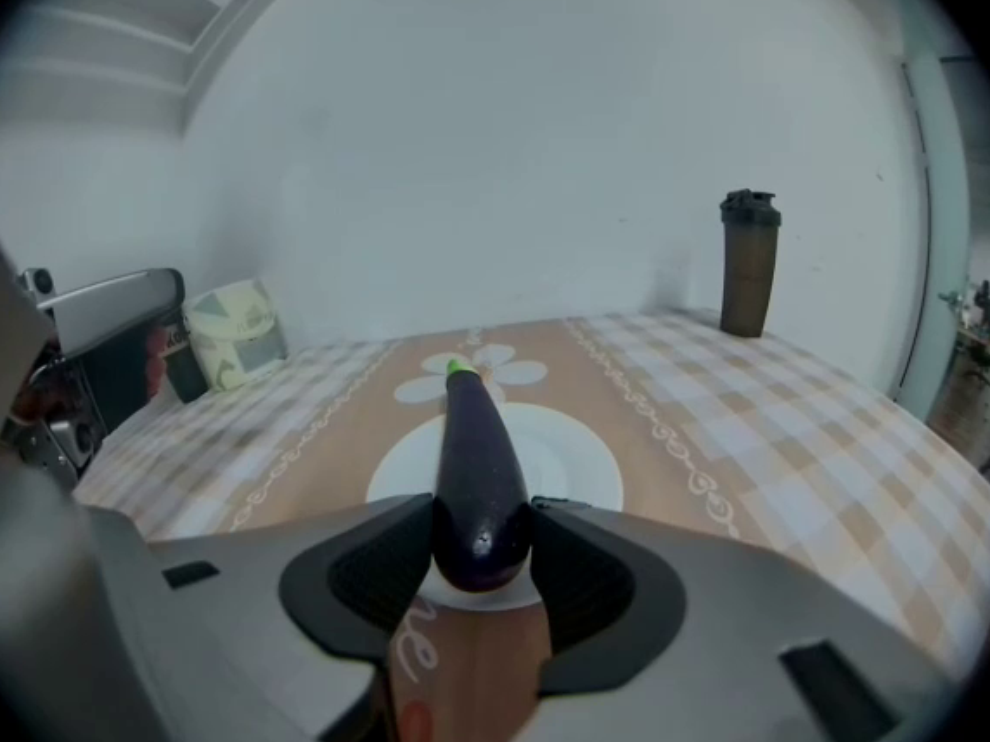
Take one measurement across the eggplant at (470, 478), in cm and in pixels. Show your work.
True size ≈ 3.9 cm
Edge pixels: (437, 478), (523, 478)
Size in pixels = 523 - 437 = 86 px
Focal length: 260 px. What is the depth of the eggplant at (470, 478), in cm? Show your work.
Distance from the camera = focal length * true size / size in pixels = 260 * 3.9 / 86 = 11.8 cm
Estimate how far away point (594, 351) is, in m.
0.327
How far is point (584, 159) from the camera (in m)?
0.373
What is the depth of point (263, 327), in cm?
45.3
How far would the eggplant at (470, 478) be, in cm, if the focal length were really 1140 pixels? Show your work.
Distance from the camera = focal length * true size / size in pixels = 1140 * 3.9 / 86 = 51.7 cm
